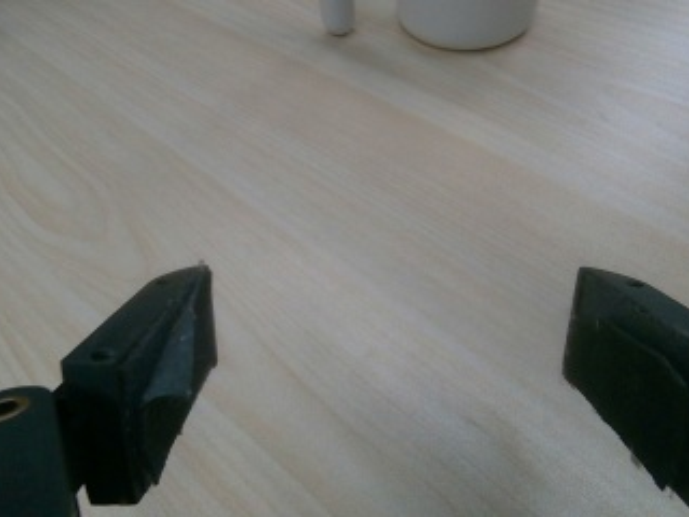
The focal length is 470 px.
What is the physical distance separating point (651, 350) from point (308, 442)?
9.1 cm

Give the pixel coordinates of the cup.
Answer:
(468, 20)

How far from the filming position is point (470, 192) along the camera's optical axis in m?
0.178

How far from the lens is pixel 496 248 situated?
0.163 metres

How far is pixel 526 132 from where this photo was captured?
19.4 centimetres

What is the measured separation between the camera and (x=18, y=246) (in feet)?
0.597

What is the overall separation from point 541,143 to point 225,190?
131mm

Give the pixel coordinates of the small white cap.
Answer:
[339,14]

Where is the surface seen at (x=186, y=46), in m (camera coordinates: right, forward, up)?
(-0.087, 0.255, 0.116)

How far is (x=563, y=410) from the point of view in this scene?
0.429ft

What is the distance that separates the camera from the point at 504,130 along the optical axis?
0.645 ft

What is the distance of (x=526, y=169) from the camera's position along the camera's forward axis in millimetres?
183

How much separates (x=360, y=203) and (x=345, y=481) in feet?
0.322

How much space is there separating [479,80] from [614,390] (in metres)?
0.172

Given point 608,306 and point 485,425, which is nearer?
point 608,306

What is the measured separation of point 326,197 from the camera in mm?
184

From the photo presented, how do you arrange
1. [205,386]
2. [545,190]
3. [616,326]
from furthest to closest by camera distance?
[545,190] → [205,386] → [616,326]

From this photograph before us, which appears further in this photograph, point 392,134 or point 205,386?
point 392,134

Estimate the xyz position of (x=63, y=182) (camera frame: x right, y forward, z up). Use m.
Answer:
(-0.121, 0.201, 0.033)
